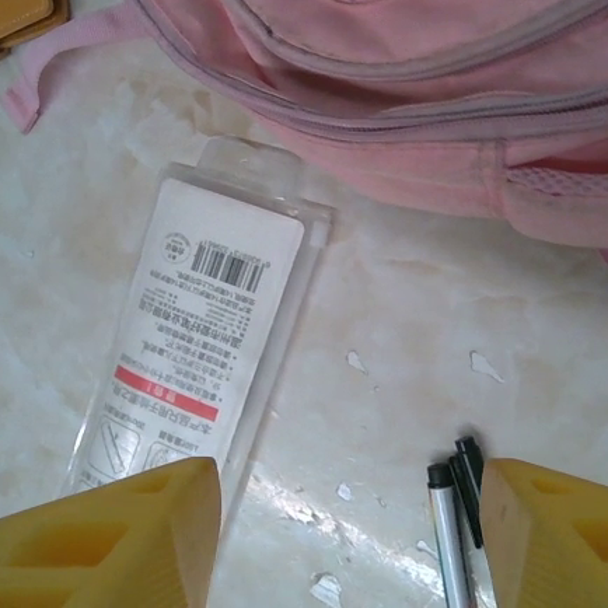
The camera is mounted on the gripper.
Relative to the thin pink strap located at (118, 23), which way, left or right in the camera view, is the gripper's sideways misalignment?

right

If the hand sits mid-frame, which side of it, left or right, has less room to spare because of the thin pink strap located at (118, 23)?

left

